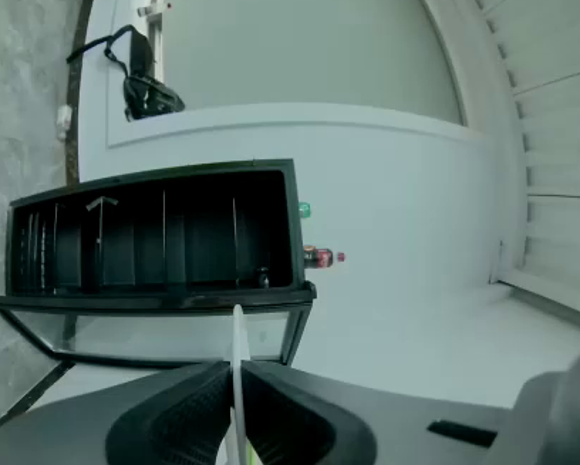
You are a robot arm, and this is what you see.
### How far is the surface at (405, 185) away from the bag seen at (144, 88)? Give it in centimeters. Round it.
141 centimeters

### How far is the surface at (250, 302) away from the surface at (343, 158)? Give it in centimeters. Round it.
85 centimeters

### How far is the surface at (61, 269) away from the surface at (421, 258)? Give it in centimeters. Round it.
173 centimeters

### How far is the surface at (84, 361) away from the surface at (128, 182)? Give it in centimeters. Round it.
80 centimeters

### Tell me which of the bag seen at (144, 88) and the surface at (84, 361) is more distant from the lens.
The bag seen at (144, 88)

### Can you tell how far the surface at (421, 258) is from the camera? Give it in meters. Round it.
1.14 meters

